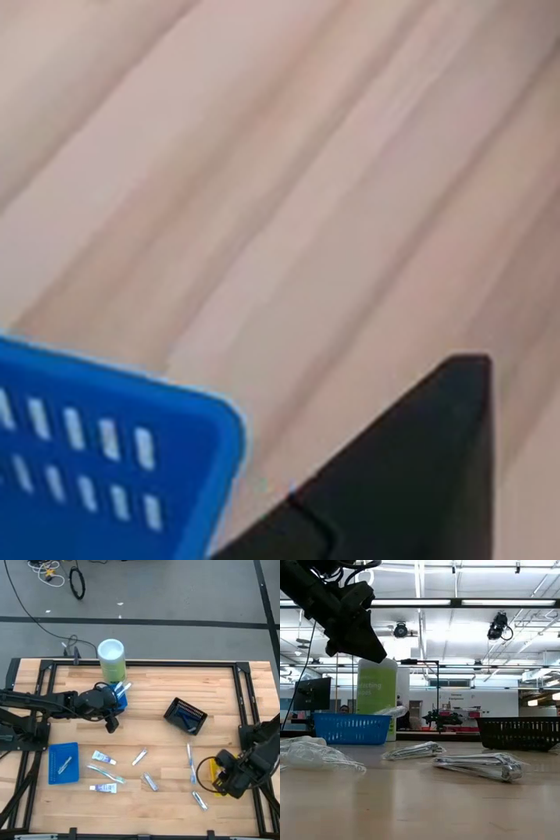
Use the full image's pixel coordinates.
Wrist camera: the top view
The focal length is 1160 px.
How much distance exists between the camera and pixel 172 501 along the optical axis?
0.762ft

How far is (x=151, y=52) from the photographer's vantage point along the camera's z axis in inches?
12.89

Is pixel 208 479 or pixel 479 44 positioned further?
pixel 479 44

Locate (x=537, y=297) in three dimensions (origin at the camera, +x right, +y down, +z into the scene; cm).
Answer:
(6.5, 0.5, 28.6)

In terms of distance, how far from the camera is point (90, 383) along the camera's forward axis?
0.708ft

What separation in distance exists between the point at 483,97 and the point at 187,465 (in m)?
0.147

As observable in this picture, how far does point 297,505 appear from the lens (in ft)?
0.256

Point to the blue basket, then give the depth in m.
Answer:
(30,462), 0.244 m

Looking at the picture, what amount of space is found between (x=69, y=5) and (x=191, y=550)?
0.615 feet

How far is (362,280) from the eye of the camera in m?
0.290

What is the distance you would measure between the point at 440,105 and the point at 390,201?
0.035 m

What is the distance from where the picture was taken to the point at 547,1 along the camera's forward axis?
13.16 inches

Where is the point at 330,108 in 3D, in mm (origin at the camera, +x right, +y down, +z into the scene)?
(14, -47, 316)

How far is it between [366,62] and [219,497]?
15.8cm

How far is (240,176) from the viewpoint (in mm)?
306

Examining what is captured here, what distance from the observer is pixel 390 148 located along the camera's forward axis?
1.016 ft

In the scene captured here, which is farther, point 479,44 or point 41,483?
point 479,44

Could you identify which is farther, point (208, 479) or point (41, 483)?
point (41, 483)
